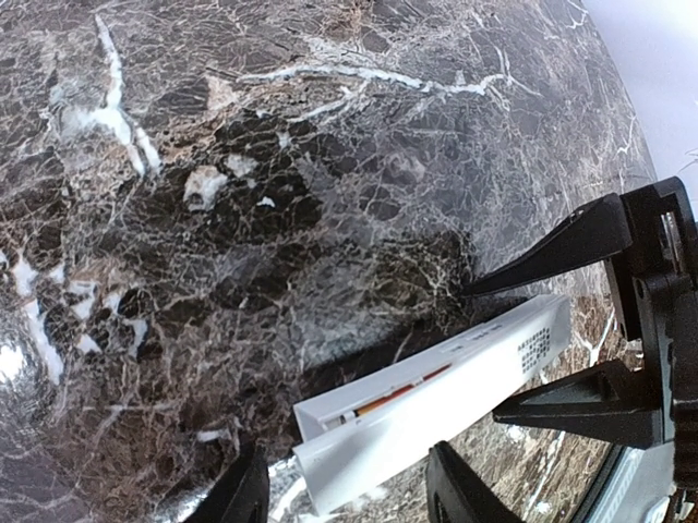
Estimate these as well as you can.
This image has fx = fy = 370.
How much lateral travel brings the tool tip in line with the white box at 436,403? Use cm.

Right by 3.0 cm

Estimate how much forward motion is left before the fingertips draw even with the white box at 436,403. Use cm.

2.6 cm

